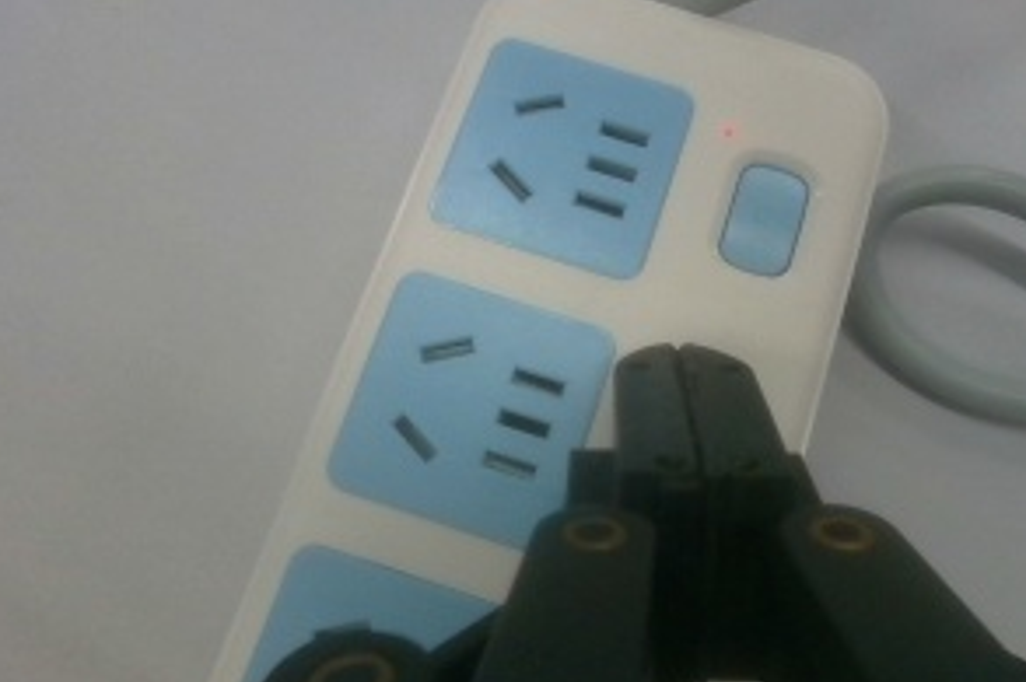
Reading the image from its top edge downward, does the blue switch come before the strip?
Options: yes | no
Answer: yes
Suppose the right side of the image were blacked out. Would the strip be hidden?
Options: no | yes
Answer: yes
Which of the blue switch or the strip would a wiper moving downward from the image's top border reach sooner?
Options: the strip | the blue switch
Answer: the blue switch
